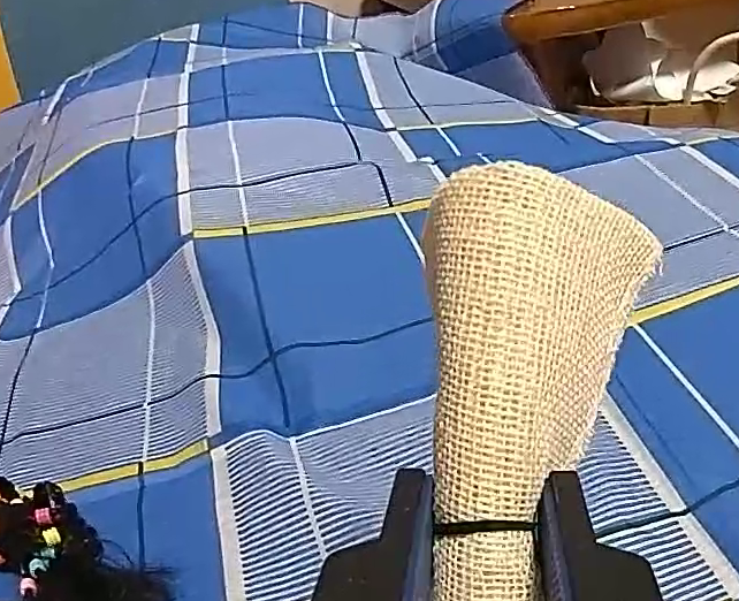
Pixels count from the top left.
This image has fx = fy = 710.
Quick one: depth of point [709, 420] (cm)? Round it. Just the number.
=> 27
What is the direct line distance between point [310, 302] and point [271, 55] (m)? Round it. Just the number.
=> 0.38
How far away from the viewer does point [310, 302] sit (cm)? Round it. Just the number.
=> 38
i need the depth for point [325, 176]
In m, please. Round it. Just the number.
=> 0.48
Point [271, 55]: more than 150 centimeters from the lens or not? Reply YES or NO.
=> NO
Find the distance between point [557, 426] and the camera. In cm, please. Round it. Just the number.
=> 11
